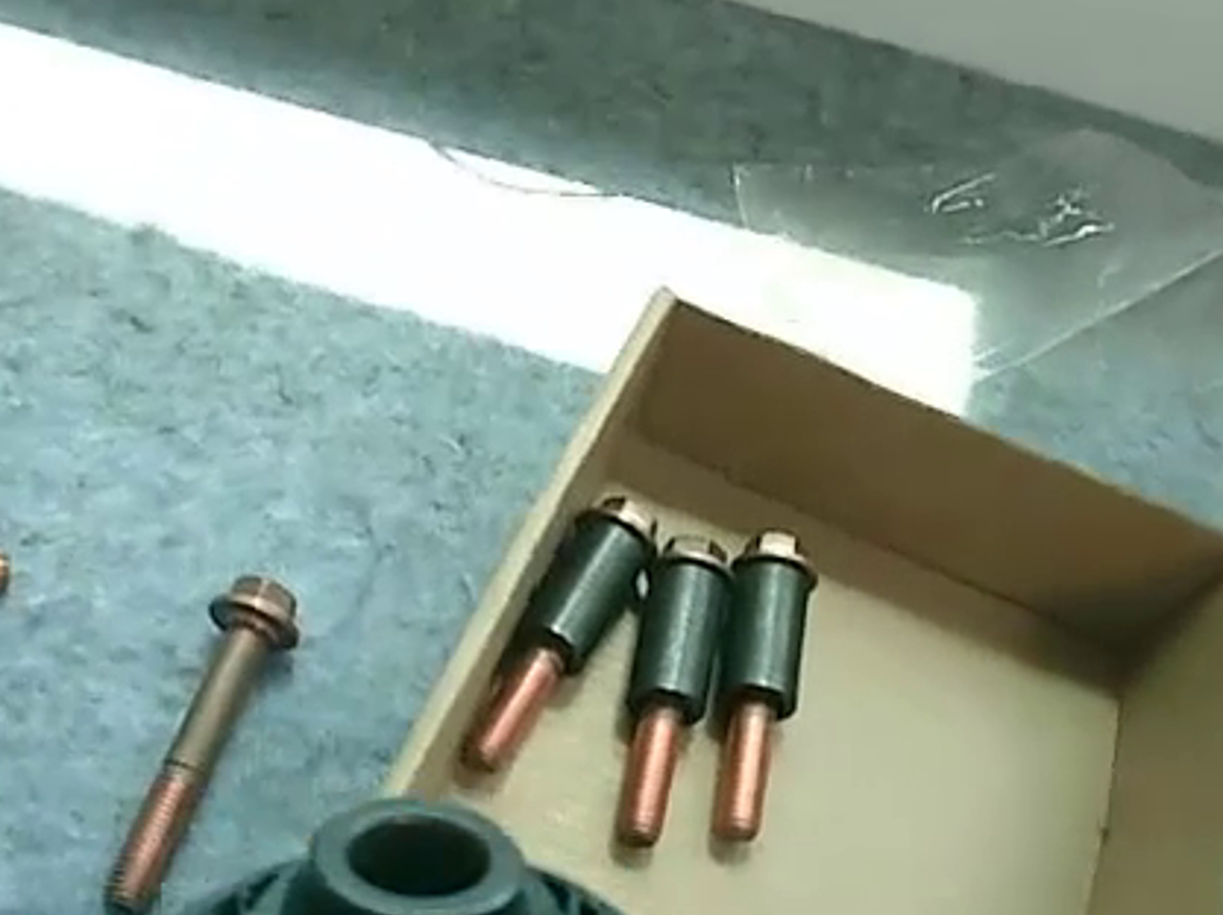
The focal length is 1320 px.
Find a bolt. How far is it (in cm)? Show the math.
Location: (195, 752)
Endpoints: (108, 912), (274, 582)
Apparent size = √((274 - 108)² + (912 - 582)²) = 369 px
Actual size ≈ 7.7 cm
Distance = focal length · actual size / apparent size = 1320 · 7.7 / 369 = 27.5 cm
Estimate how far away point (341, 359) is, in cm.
34.7
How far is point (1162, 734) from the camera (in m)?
0.300
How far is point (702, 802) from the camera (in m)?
0.296
